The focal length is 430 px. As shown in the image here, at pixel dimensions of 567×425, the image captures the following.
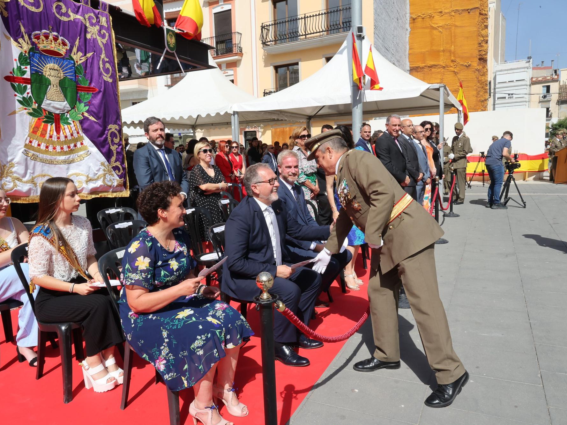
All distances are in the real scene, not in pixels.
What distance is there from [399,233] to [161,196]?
146 centimetres

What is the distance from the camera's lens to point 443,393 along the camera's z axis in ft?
8.41

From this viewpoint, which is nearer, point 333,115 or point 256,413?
point 256,413

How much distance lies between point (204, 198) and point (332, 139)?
299 centimetres

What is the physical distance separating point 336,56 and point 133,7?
465 cm

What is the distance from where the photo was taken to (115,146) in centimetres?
493

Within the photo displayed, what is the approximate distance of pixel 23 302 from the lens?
3264 millimetres

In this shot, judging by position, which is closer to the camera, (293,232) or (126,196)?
(293,232)

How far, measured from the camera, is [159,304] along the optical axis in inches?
92.2

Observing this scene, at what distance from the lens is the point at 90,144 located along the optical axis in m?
4.64

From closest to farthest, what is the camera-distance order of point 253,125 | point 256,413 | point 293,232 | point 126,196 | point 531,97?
point 256,413 < point 293,232 < point 126,196 < point 253,125 < point 531,97

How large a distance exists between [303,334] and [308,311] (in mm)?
235

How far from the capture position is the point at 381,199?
8.42 ft

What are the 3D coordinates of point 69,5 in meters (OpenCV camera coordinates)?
(-2.16, -2.09, 4.34)

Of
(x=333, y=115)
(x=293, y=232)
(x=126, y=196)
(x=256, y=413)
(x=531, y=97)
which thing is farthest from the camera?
(x=531, y=97)

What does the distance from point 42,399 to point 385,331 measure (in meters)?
2.30

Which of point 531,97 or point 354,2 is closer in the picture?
point 354,2

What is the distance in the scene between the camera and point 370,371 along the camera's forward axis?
9.78 feet

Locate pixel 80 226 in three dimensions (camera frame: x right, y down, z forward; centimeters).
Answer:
(-146, 10, 308)

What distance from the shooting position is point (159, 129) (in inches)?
207

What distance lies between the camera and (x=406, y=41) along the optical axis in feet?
80.7

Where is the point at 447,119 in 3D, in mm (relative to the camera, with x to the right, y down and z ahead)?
(7284, -4159, 18906)

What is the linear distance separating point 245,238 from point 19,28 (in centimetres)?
292
